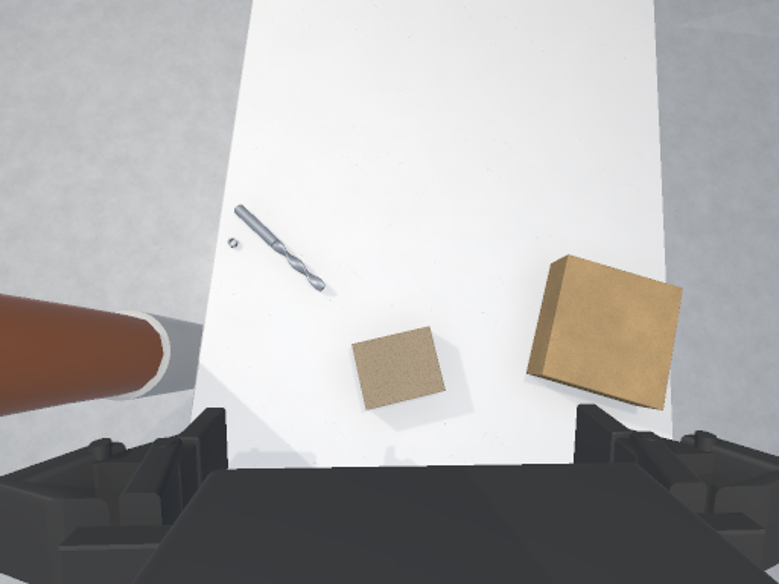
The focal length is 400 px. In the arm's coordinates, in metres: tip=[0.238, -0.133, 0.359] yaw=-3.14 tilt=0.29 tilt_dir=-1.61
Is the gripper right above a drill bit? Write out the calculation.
Drill bit: at (277, 245)
Where the gripper would land: (378, 383)
Error right in the picture ~ -0.111 m
Error up in the picture ~ 0.146 m
Picture right, in the arm's axes = (cos(yaw), sin(yaw)) = (cos(-3.14), sin(-3.14)) = (-1.000, -0.002)
Picture up, in the arm's axes = (-sin(yaw), cos(yaw)) = (0.002, -1.000)
Move = error right * picture right + error up * picture up = -0.111 * (-1.000, -0.002) + 0.146 * (0.002, -1.000) = (0.111, -0.146) m
New position = tip + move = (0.238, -0.133) + (0.111, -0.146) = (0.349, -0.279) m
Length of the move = sqrt(0.111**2 + (-0.146)**2) = 0.183 m
Lined up (within 0.02 m)? 0.183 >= 0.02, so no
